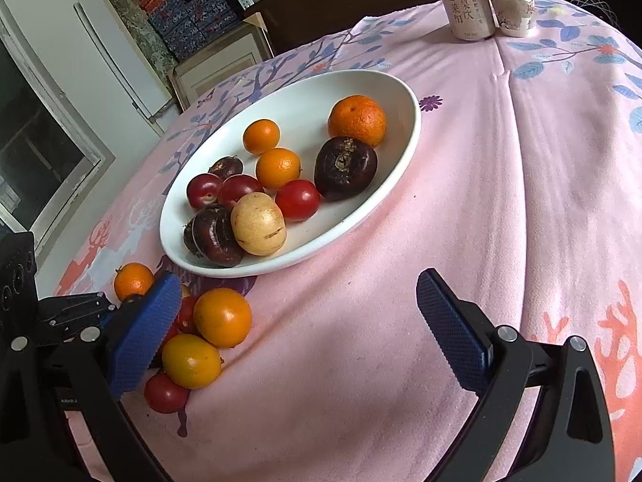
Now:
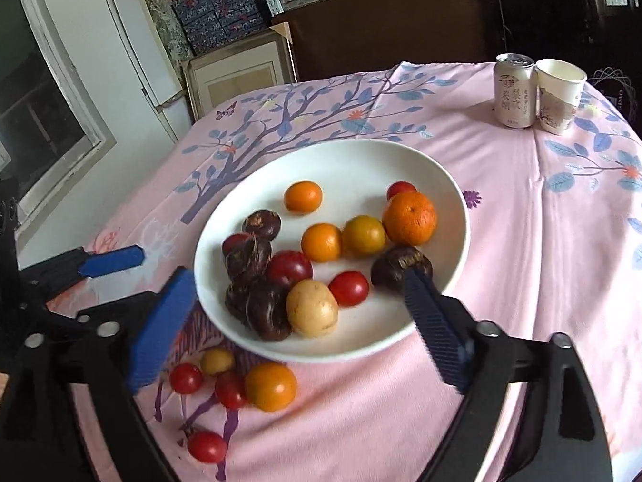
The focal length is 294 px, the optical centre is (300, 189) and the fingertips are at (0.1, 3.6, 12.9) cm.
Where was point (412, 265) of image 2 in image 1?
[349, 153]
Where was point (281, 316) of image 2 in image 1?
[228, 234]
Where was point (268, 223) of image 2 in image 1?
[228, 166]
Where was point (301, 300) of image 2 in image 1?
[239, 210]
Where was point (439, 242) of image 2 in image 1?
[393, 141]
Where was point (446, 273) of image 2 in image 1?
[394, 160]
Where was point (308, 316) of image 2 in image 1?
[247, 224]
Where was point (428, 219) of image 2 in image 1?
[374, 117]
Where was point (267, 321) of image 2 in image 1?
[211, 238]
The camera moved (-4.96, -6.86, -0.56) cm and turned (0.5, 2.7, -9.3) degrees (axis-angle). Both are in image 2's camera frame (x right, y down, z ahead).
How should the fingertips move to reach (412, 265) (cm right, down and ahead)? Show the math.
Same point in image 1: (349, 153)
Lens distortion: small
Corrected for the turn = (349, 153) rotated by (-0.5, -2.7, 9.3) degrees = (340, 163)
Disparity in y = 163 - 265 = -102 px
Pixels from centre = 163 - 189 = -26 px
Depth = (focal length * move down - pixels from centre * move ahead) / disparity = (294 * (-6.86) - (-26) * (-0.56)) / (-102) = (-2016.84 - 14.56) / (-102) = -2031.4 / (-102) = 19.9 cm
Right of the camera ≈ 8.2 cm
Down from the camera ≈ 5.5 cm
From the fingertips = (right, down, depth) - fingertips = (8.2, 5.5, 19.9) - (0.1, 3.6, 12.9) = (8.1, 1.9, 7.0) cm
Between the fingers? no
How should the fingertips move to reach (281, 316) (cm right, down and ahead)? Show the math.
Same point in image 1: (228, 234)
Lens distortion: too large to triangulate
Depth by eye ≈ 19.6 cm
Right of the camera ≈ -1.3 cm
Down from the camera ≈ 9.1 cm
From the fingertips = (right, down, depth) - fingertips = (-1.3, 9.1, 19.6) - (0.1, 3.6, 12.9) = (-1.4, 5.5, 6.7) cm
Between the fingers? no
